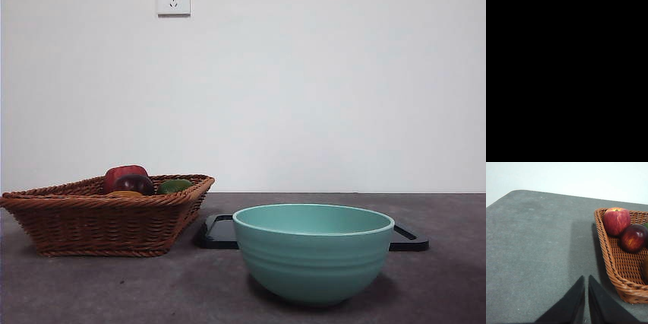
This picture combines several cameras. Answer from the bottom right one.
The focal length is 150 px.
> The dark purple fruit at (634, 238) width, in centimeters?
6.8
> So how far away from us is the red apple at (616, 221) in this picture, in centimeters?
36.9
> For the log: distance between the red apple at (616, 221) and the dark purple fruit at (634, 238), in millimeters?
68
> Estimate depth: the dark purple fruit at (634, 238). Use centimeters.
32.5
